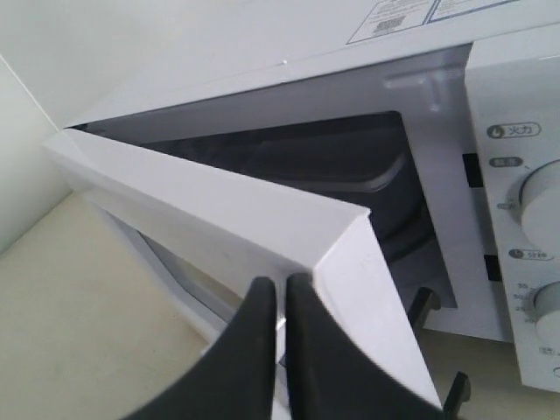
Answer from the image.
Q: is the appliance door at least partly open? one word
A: Yes
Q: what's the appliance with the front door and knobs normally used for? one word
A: Cooking
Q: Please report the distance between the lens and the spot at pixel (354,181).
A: 39.3 centimeters
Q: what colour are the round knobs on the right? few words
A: White
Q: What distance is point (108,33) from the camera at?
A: 73.9 centimeters
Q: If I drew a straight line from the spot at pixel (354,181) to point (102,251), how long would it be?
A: 52.9 centimeters
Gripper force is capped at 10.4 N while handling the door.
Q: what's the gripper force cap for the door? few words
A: 10.4 N
